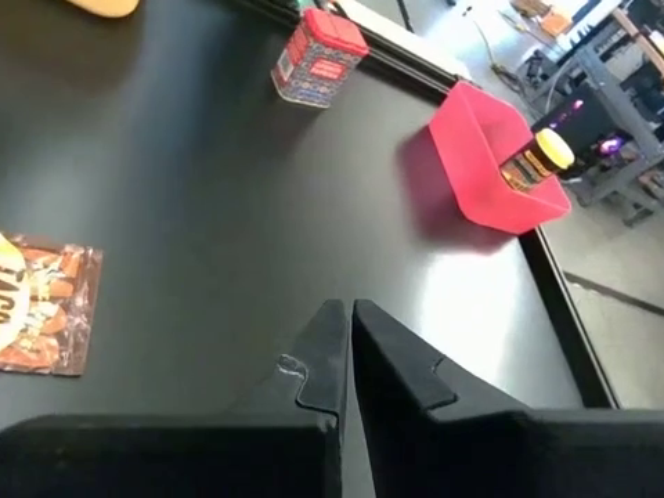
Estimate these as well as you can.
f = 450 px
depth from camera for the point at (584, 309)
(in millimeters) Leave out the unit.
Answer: 2397
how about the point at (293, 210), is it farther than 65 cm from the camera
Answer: no
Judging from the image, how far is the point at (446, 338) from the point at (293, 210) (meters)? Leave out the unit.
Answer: 0.176
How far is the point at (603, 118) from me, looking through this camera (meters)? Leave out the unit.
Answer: 3.008
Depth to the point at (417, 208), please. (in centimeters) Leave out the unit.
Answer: 49.4
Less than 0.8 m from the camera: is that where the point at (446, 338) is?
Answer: yes
